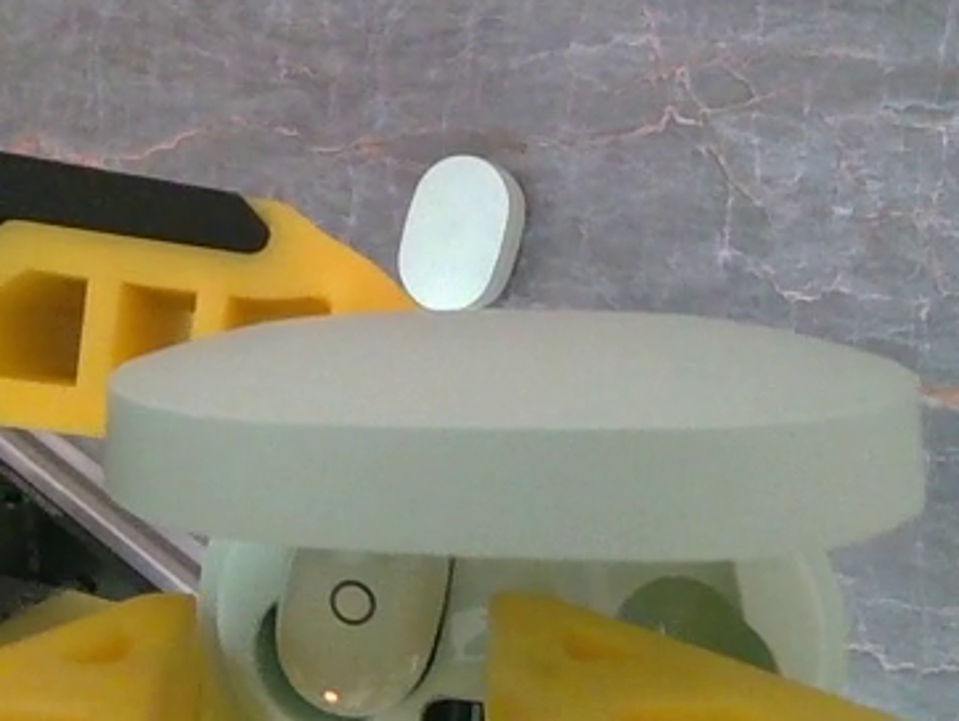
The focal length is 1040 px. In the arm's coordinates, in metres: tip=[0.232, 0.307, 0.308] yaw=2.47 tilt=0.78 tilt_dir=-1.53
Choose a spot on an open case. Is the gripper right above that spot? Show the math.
Open case: pixel (515, 433)
Where the gripper would land: (350, 639)
Error right in the image ≈ 0.027 m
Error up in the image ≈ 0.020 m
Image right, in the arm's axes = (cos(yaw), sin(yaw)) = (cos(2.47), sin(2.47)) = (-0.783, 0.622)
Image up, in the arm's axes = (-sin(yaw), cos(yaw)) = (-0.622, -0.783)
Move = error right · image right + error up · image up = 0.027 · (-0.783, 0.622) + 0.020 · (-0.622, -0.783) = (-0.034, 0.001) m
Goal = tip + move = (0.232, 0.307) + (-0.034, 0.001) = (0.198, 0.308) m
Length of the move = √((-0.034)² + 0.001²) = 0.034 m
Lined up (within 0.02 m)? 0.034 ≥ 0.02, so no
